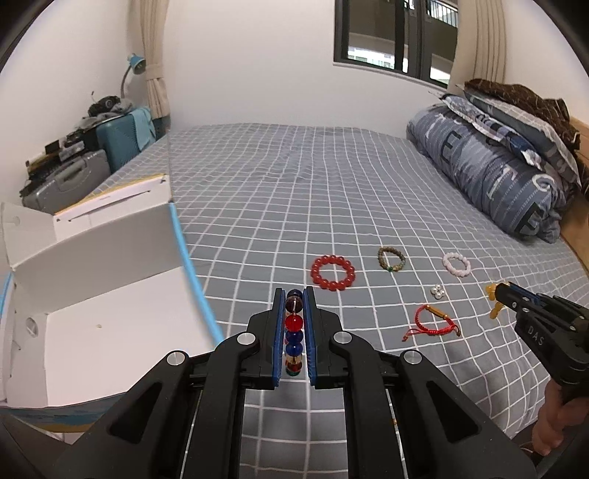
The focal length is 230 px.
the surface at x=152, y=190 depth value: 17.7 in
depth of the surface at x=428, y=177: 31.2 in
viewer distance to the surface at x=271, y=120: 43.6 in
